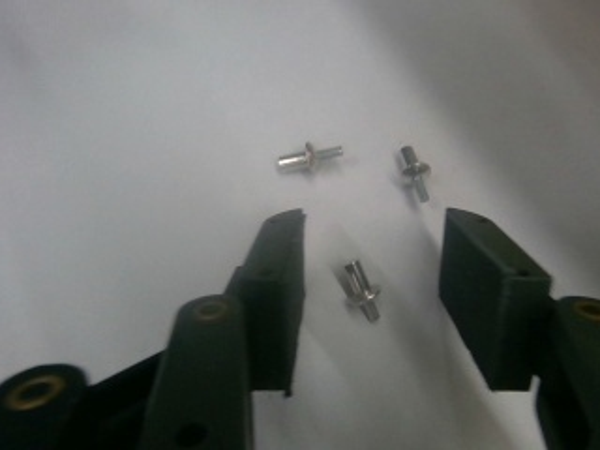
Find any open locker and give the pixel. Not in this picture
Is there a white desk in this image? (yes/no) Yes
